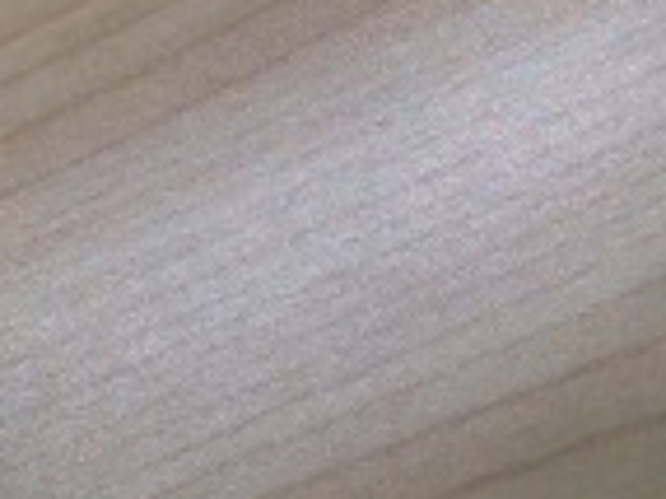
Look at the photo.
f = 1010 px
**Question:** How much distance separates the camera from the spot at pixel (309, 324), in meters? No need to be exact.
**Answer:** Maybe 0.10m.

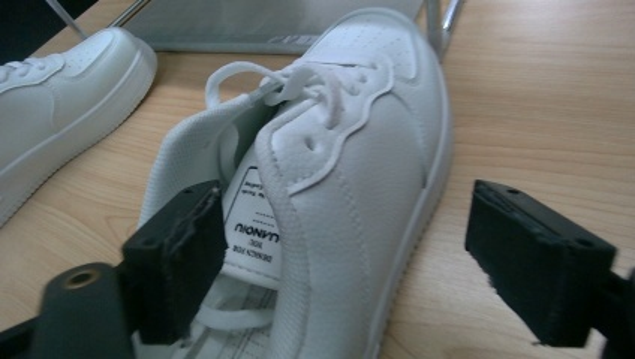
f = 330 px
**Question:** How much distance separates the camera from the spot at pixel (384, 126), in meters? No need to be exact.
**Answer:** Maybe 0.15m.

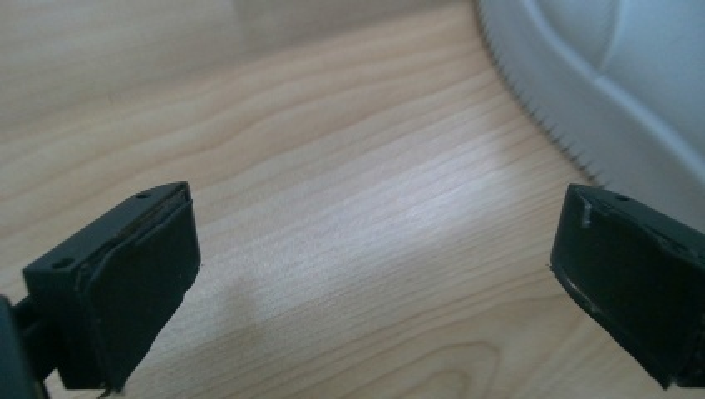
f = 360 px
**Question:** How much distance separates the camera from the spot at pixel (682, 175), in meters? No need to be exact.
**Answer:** Maybe 0.11m.

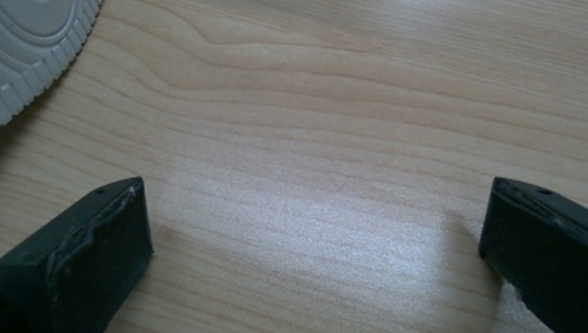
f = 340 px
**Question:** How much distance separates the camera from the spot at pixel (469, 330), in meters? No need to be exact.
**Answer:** Maybe 0.09m.

